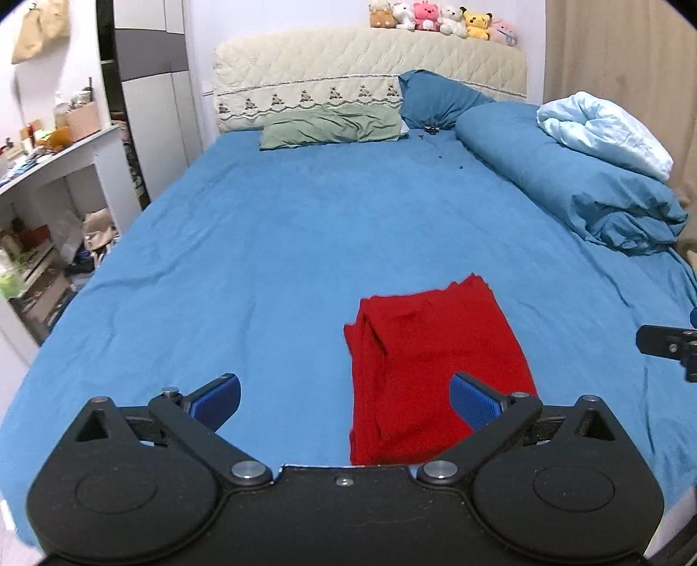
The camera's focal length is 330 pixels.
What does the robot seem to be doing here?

It seems to be handling or folding the red cloth in front of it.

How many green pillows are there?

There is one green pillow.

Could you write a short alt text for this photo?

A robot gripper faces a bedroom scene with neatly spread bedding and a row of plush toys along the top of the headboard.

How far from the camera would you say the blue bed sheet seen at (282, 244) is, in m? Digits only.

0.635

